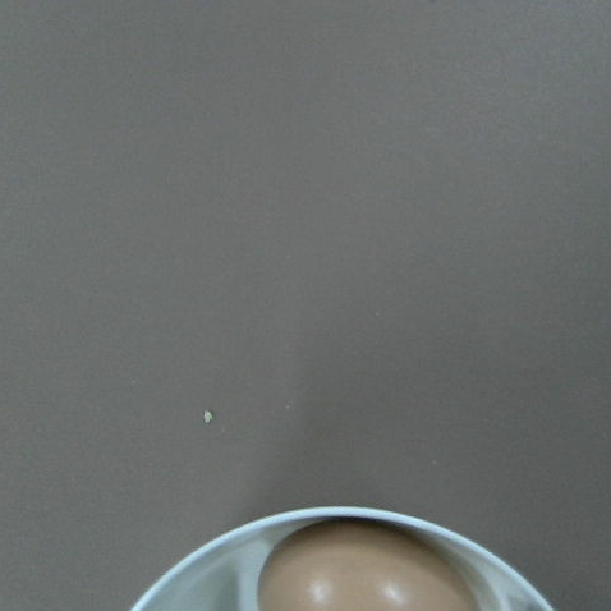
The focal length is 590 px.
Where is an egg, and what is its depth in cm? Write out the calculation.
Pixel: (339, 565)
Endpoints: (263, 566), (451, 566)
Size in pixels = 451 − 263 = 188 px
True size ≈ 4.9 cm
Distance from the camera = focal length × true size / size in pixels = 590 × 4.9 / 188 = 15.4 cm
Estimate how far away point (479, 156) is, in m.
0.195
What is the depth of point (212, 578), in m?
0.163
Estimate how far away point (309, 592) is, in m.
0.146
